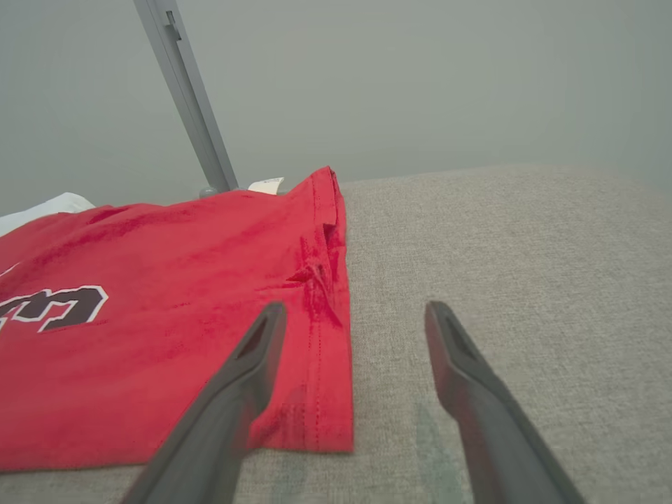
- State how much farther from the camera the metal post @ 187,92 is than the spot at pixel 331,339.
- Roughly 40.5 cm.
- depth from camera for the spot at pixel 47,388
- Roughly 15.3 cm.
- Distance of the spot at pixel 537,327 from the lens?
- Roughly 15.9 cm.
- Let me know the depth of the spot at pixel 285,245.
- Roughly 23.4 cm.
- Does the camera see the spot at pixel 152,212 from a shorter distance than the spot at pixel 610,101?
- Yes.
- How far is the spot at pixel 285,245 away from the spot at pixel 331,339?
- Roughly 9.5 cm.
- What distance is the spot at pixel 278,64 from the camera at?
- Roughly 51.5 cm.
